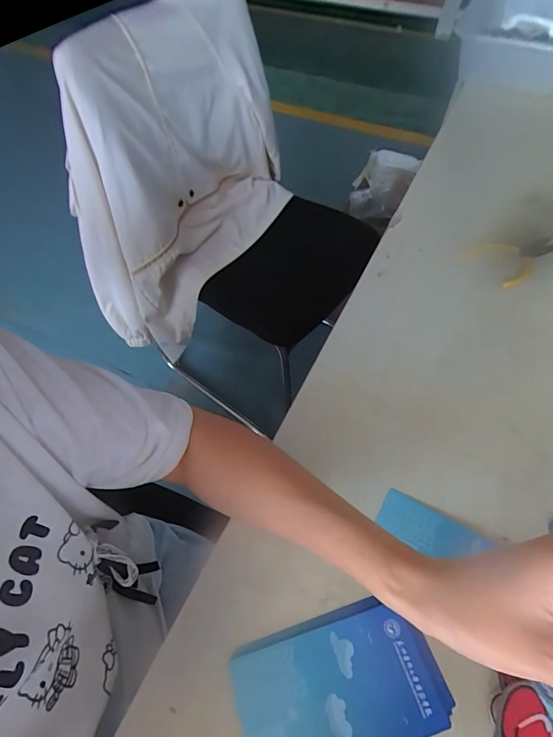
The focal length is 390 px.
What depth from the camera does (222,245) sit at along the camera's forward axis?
0.936 metres

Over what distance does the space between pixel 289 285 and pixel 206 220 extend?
0.294 meters

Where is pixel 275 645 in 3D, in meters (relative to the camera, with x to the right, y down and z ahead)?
(-0.001, 0.206, 0.272)

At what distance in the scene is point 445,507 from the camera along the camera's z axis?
344 millimetres

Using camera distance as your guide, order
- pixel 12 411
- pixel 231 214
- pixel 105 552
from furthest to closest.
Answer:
1. pixel 231 214
2. pixel 105 552
3. pixel 12 411

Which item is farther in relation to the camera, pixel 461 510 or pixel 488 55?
pixel 488 55

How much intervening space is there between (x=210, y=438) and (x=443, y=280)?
1.197 feet

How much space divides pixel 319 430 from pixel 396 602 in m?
0.188

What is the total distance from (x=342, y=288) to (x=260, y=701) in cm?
61.9

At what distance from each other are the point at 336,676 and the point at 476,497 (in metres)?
0.191

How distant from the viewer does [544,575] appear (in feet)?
0.567

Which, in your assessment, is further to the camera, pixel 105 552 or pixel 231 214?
pixel 231 214

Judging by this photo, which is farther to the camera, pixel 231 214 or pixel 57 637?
pixel 231 214

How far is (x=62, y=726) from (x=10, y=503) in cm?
15.1

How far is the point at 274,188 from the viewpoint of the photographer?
1.039 m

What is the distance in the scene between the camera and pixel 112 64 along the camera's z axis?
699 mm

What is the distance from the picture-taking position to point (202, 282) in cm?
87.9

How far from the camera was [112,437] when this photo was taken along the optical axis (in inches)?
10.52

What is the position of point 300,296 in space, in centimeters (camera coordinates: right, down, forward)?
(4.5, -13.9, 78.3)

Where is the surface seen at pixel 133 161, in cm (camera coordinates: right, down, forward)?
(-29.1, -41.2, 79.4)

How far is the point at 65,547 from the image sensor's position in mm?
255

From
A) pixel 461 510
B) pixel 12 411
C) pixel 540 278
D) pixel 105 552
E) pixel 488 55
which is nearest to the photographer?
pixel 12 411

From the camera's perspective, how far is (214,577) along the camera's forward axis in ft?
0.987
